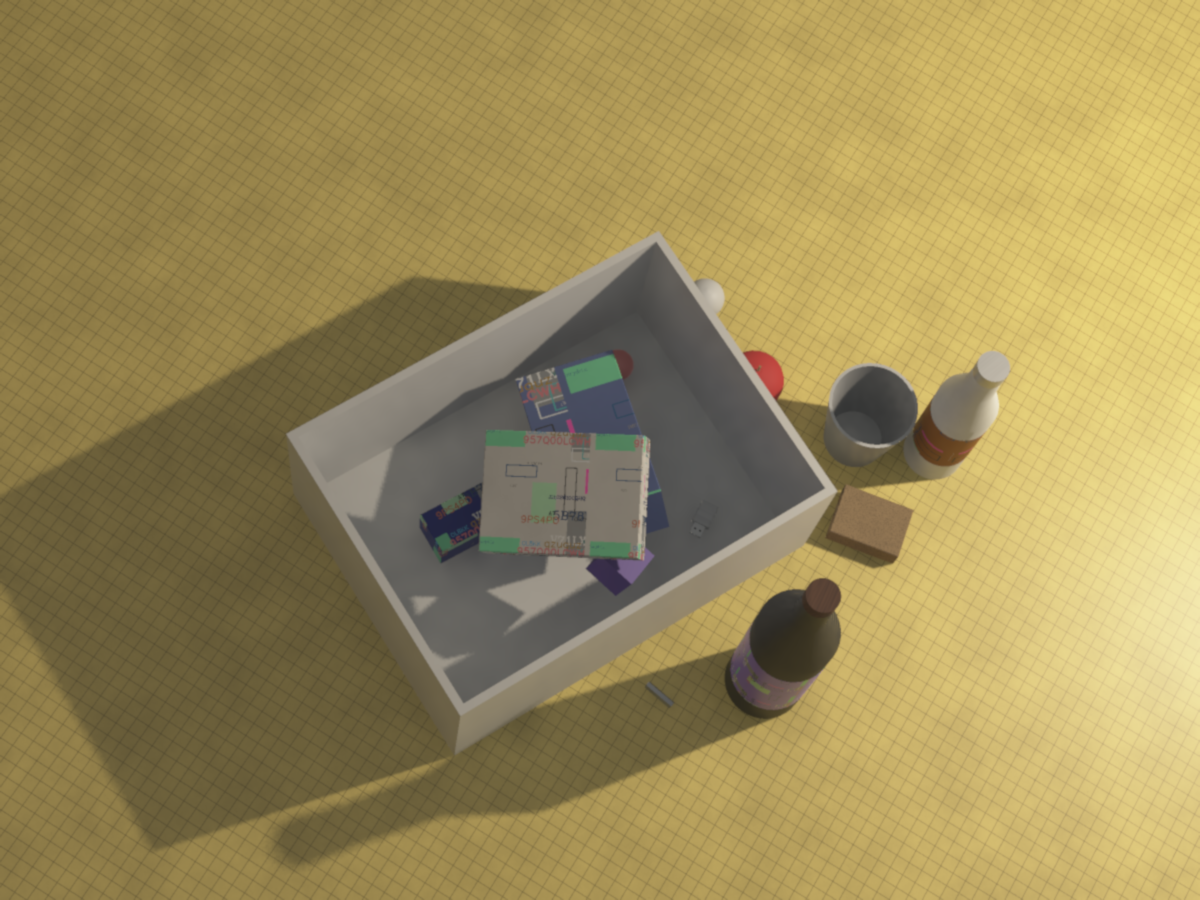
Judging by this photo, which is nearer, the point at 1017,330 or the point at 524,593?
the point at 524,593

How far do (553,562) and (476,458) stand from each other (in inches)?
5.08

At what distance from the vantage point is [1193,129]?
2.328m

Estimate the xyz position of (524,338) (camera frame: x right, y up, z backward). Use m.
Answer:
(-0.072, 0.106, -2.062)

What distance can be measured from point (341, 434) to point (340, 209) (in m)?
0.308

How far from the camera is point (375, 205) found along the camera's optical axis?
86.89 inches

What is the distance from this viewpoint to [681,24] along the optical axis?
231.1 centimetres

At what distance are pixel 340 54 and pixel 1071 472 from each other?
0.867 m

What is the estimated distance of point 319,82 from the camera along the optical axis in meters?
2.248

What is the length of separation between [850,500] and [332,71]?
0.698 m

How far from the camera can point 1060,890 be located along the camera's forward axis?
2.038 metres

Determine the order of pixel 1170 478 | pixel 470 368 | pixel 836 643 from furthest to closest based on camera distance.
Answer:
pixel 1170 478 → pixel 470 368 → pixel 836 643

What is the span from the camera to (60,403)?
6.906 ft

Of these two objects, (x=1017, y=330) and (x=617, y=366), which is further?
(x=1017, y=330)

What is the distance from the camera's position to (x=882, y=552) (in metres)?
2.112

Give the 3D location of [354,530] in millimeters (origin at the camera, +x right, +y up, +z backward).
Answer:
(-217, -71, -1913)

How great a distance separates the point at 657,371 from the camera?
2172 mm

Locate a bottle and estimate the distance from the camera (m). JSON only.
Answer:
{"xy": [956, 418], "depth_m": 2.026}
